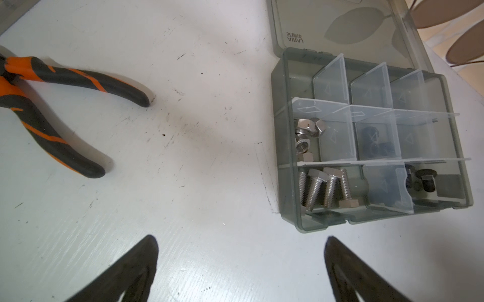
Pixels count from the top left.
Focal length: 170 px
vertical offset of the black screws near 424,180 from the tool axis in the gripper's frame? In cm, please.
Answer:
Down 8 cm
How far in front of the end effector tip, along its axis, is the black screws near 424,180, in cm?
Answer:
17 cm
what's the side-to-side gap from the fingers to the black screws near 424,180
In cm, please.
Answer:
Right 30 cm
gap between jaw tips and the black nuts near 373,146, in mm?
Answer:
246 mm
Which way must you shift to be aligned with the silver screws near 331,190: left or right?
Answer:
Right
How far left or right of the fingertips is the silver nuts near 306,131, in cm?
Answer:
Right 8 cm
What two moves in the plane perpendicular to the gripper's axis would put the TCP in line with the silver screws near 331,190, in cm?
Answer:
Right 12 cm; down 6 cm
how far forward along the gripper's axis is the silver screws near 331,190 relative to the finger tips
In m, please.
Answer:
0.11 m
